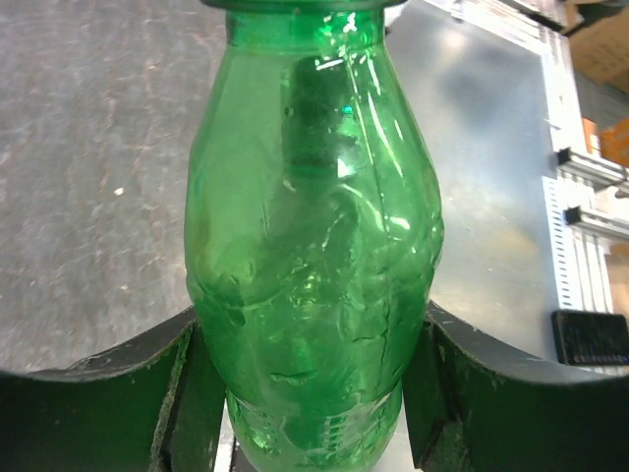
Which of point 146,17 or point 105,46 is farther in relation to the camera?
point 146,17

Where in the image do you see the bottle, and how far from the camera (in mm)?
(310, 247), 70 mm

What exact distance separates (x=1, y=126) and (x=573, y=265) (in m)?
0.78

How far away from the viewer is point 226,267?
74 mm

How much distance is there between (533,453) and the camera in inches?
2.23

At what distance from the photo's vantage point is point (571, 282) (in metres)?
0.61

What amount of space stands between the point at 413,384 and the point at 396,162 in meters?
0.07

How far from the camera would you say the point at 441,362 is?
8.8 centimetres

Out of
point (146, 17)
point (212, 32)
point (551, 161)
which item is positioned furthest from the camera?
point (551, 161)

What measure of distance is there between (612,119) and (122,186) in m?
2.83

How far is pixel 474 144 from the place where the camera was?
1.995 ft

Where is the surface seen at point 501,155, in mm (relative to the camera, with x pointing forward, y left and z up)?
(626, -296, 133)

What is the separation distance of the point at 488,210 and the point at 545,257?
124 millimetres

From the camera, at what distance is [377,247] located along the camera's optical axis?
0.07m

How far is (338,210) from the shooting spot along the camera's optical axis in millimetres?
70

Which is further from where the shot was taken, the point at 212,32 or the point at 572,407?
the point at 212,32

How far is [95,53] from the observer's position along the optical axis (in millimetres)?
419

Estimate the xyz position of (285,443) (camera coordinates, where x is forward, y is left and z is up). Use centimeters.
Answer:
(9.5, 0.9, -5.1)
